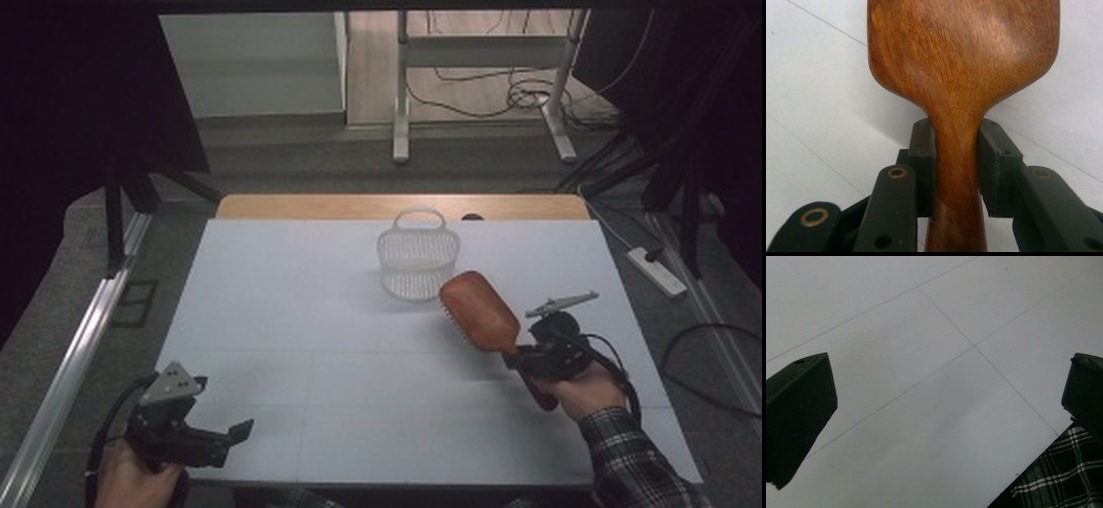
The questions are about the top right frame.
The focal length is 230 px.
the surface at (1037, 187) camera distance (meters)	0.06
viewer distance to the hairbrush handle near (958, 157) (meters)	0.09
spatial distance the surface at (791, 102) to the hairbrush handle near (958, 157) (meters)	0.16
depth reading for the surface at (791, 102) (meters)	0.19
depth at the surface at (994, 132) (meters)	0.09
direct distance the surface at (803, 149)–the surface at (962, 79) (meters)	0.15
camera proximity the surface at (803, 149) vs the surface at (969, 11)	surface at (969, 11)
the surface at (932, 131) depth (from camera) (meters)	0.09
